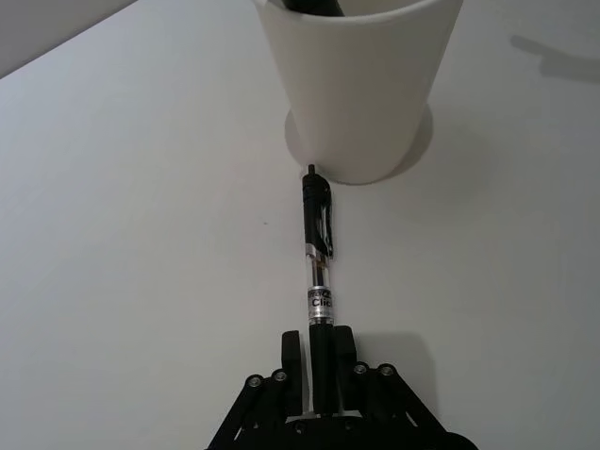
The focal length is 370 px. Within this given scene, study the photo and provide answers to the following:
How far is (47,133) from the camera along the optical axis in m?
0.263

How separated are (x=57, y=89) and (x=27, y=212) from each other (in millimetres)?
112

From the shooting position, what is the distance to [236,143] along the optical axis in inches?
9.41

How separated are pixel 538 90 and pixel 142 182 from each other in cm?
25.5

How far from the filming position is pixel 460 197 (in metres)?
0.203

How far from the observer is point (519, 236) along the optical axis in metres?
0.189

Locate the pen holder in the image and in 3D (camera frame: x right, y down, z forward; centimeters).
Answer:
(357, 84), at (2.1, -5.1, 13.5)

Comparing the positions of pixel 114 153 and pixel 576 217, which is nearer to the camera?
pixel 576 217

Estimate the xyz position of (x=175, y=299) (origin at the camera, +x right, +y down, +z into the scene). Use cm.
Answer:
(-6.6, 3.9, 19.6)

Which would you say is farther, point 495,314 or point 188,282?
point 188,282

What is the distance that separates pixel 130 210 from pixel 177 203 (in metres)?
0.029

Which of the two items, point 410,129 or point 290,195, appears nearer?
point 410,129

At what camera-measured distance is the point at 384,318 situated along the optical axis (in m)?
0.178

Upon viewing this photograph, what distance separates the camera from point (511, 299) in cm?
17.5

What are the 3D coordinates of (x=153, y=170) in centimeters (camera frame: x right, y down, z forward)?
(-9.4, -3.5, 23.7)

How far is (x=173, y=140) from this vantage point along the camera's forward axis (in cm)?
24.6

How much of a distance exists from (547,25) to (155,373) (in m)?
0.330

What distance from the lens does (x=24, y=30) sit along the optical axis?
0.293 m
